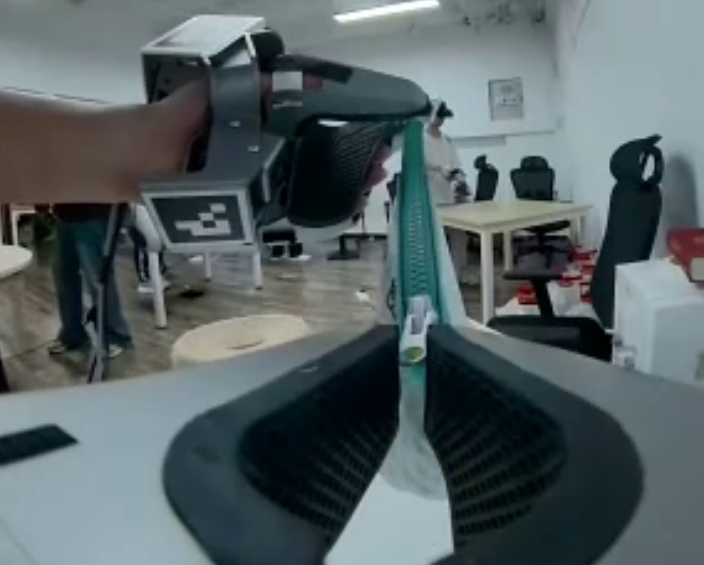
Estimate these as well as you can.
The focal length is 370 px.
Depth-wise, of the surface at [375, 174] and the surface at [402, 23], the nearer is the surface at [375, 174].
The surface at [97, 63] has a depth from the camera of 3.92 meters.
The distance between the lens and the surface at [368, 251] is 4.83 meters.
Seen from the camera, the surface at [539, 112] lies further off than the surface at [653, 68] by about 3.07 meters.
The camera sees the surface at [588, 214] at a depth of 2.44 meters.
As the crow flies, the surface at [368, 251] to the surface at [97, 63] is 4.32 meters.
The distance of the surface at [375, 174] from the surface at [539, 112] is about 4.85 meters.
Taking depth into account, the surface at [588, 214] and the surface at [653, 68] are 1.69 meters apart.
